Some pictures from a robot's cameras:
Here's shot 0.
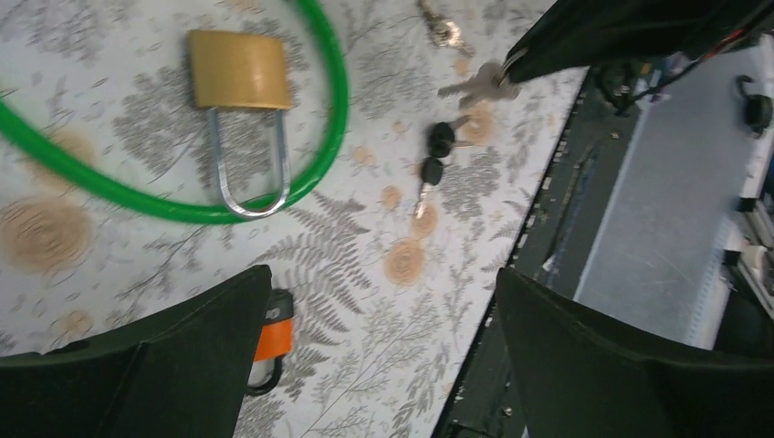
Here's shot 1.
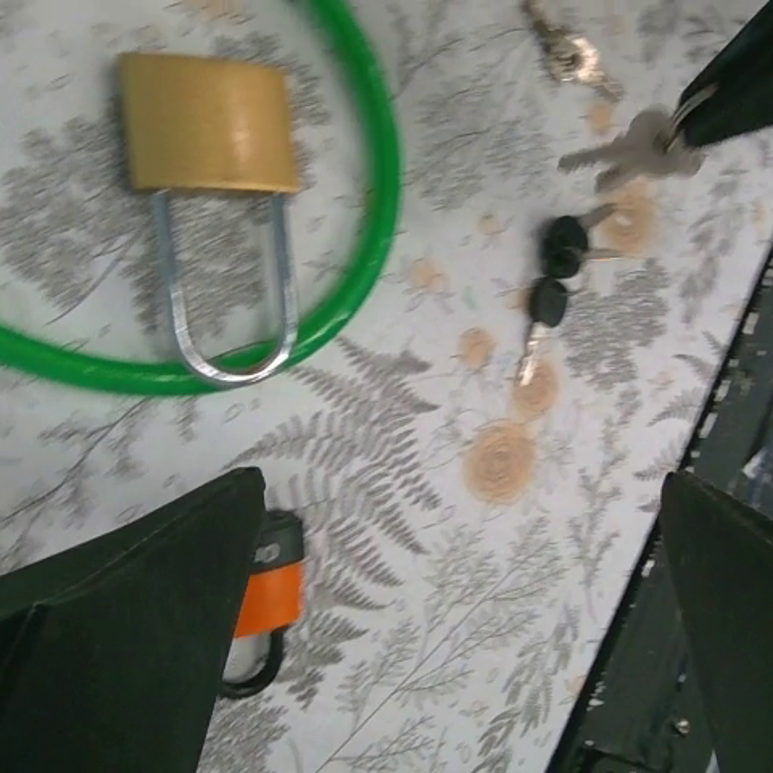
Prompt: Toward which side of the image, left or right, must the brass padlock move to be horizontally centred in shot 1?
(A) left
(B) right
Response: B

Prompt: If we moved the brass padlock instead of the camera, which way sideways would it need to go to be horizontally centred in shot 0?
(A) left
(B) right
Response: B

